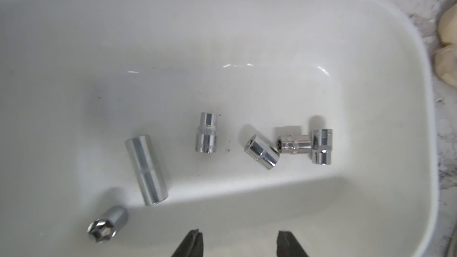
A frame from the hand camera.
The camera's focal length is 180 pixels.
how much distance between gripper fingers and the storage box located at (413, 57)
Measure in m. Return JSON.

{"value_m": 0.143}

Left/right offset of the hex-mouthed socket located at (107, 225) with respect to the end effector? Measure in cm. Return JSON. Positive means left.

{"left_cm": 9.6}

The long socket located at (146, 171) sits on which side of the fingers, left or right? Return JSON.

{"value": "left"}

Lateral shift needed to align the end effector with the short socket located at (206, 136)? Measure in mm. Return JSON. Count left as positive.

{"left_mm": 27}

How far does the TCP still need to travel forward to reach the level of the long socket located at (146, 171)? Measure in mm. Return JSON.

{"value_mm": 46}

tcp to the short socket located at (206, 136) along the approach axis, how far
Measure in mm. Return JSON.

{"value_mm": 71}

